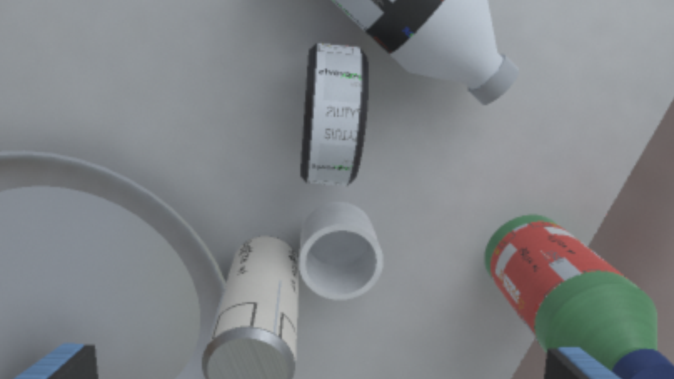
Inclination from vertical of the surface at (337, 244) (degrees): 90
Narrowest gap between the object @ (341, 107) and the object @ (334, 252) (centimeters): 3
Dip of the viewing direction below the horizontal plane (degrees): 72
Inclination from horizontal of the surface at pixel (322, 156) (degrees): 22
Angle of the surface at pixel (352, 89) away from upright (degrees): 59
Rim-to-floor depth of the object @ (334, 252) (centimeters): 4
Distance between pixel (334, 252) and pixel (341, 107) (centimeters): 15
